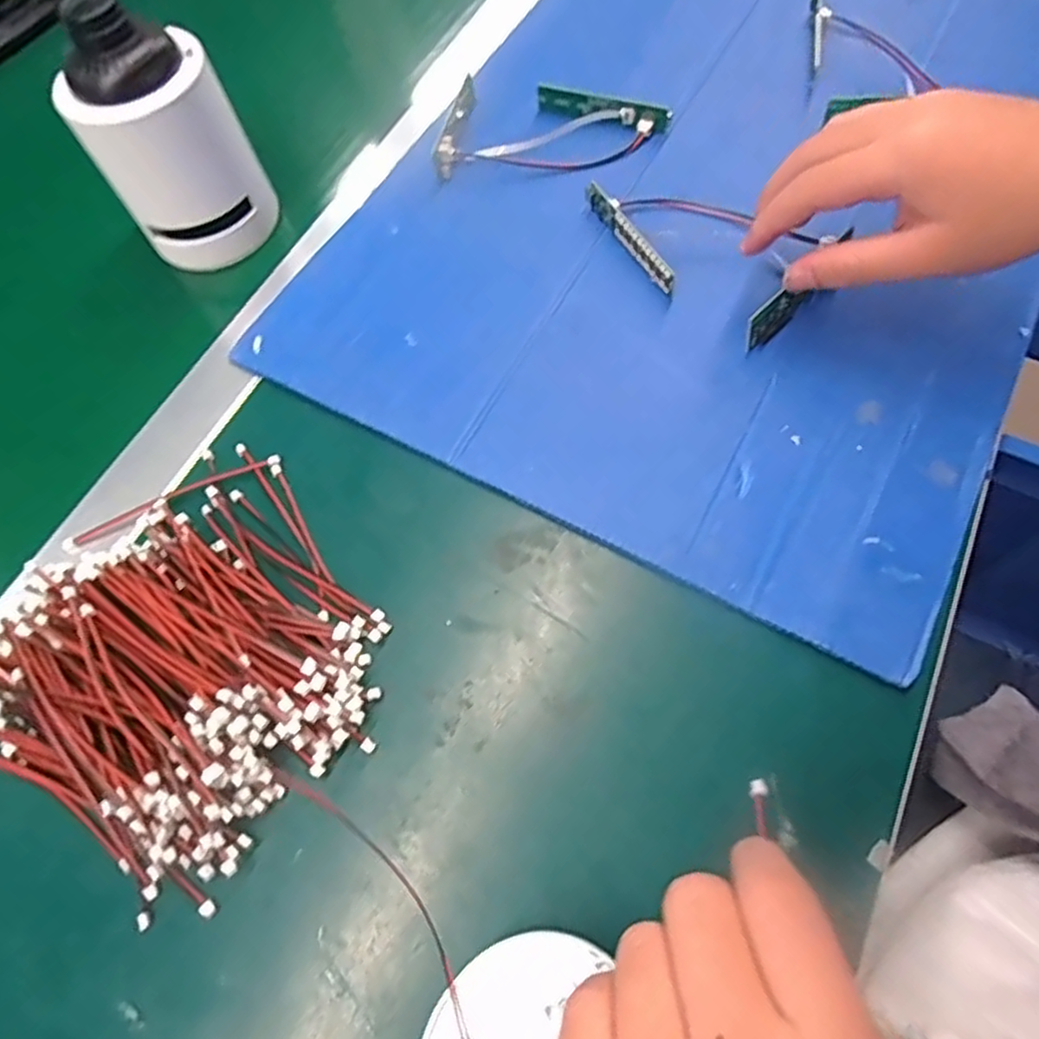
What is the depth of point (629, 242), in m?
0.365
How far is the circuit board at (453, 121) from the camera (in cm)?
41.3
